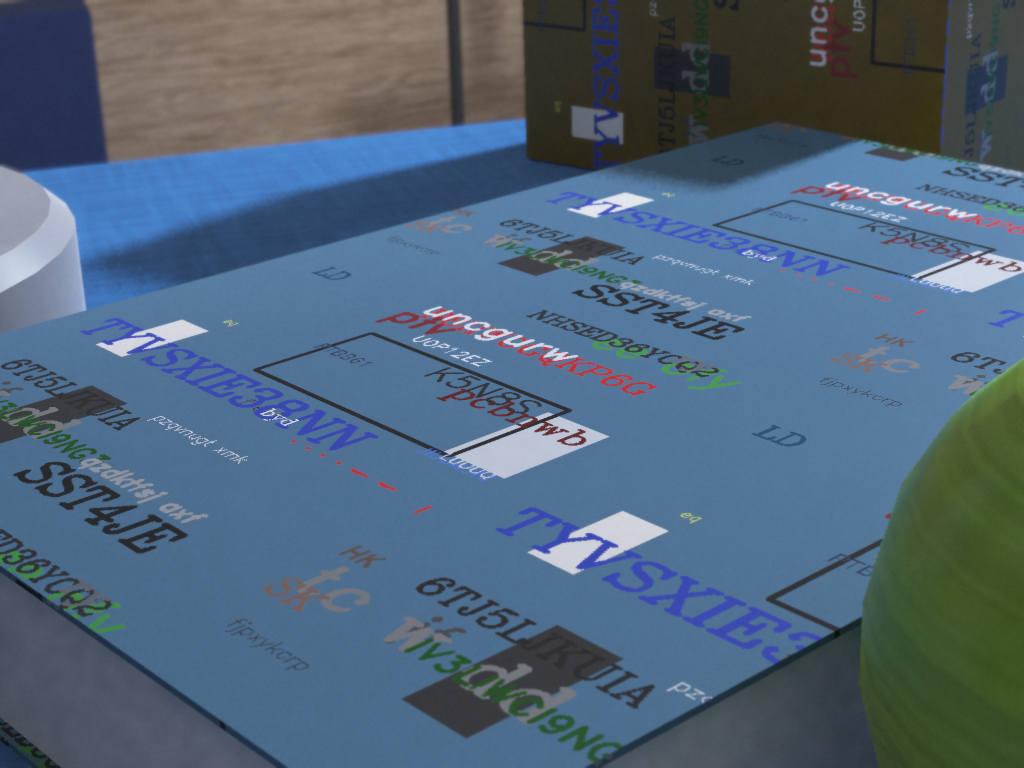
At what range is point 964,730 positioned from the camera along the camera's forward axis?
0.159 m

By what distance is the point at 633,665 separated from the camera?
0.194m

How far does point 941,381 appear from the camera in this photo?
266 mm

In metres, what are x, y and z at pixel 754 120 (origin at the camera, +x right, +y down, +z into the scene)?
(0.060, -0.065, 0.451)

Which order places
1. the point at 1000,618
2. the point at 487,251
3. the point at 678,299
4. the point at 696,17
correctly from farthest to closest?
the point at 696,17
the point at 487,251
the point at 678,299
the point at 1000,618

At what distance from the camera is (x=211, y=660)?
0.198 m

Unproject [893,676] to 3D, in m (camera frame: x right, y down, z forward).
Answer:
(0.035, 0.027, 0.169)

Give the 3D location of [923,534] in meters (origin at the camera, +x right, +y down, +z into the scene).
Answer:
(0.038, 0.014, 0.169)

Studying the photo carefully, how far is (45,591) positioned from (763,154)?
0.713ft

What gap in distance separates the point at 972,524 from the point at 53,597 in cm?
10.7

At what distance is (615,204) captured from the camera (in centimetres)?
35.7

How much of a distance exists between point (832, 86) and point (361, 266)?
158 millimetres

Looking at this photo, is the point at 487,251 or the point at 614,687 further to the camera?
the point at 487,251

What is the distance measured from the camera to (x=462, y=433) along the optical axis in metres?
0.254

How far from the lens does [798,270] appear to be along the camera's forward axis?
316 mm

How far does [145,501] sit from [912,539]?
0.351 feet

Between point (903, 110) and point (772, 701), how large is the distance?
0.255 metres

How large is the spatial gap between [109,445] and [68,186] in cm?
25.2

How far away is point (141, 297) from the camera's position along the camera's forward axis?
0.313 metres

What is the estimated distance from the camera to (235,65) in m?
3.103

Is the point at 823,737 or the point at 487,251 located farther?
the point at 487,251

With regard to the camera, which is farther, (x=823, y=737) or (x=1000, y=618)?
(x=823, y=737)

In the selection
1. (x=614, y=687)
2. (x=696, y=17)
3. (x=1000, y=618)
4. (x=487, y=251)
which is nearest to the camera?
(x=1000, y=618)
